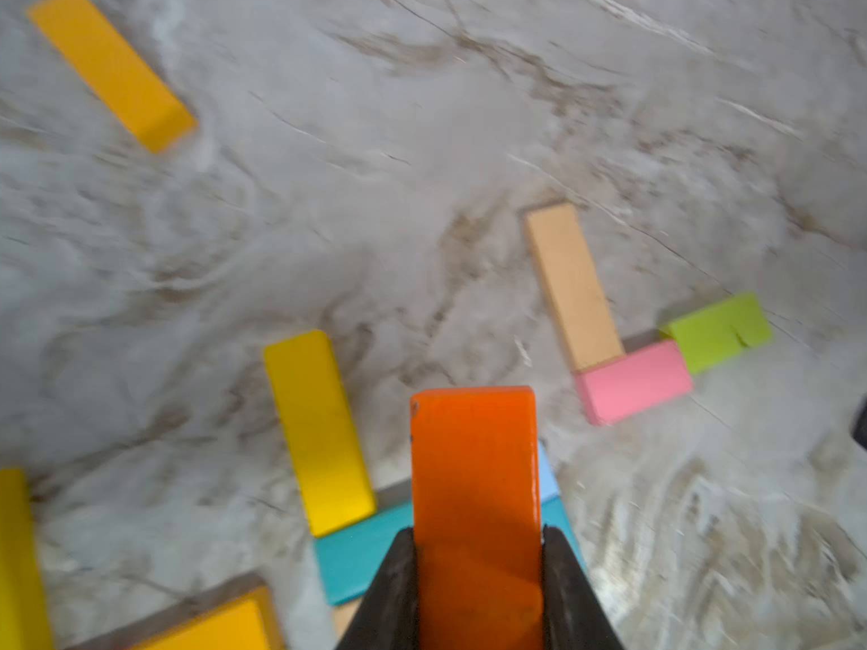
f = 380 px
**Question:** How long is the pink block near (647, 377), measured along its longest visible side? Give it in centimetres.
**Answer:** About 6.3 centimetres

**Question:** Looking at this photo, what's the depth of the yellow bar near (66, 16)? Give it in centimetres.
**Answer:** About 20.8 centimetres

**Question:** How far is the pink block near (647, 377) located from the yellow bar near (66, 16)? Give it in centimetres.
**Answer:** About 36.9 centimetres

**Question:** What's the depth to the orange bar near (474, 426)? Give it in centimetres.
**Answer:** About 8.3 centimetres

